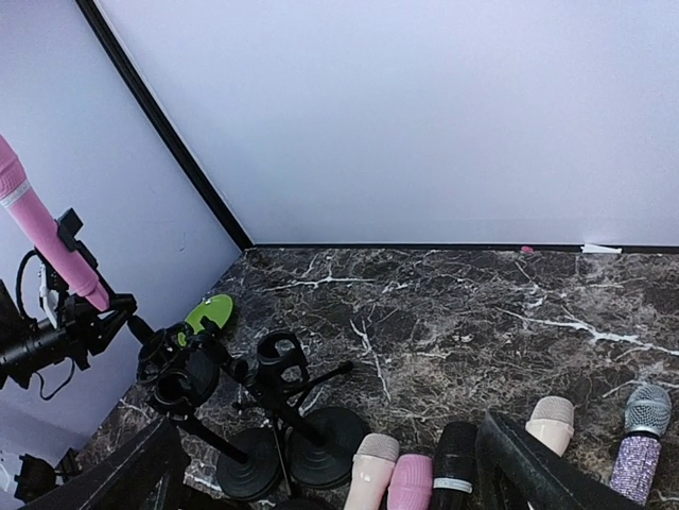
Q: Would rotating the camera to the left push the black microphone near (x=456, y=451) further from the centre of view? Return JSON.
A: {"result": "yes"}
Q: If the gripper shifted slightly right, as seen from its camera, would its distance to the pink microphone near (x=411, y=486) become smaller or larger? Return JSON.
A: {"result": "smaller"}
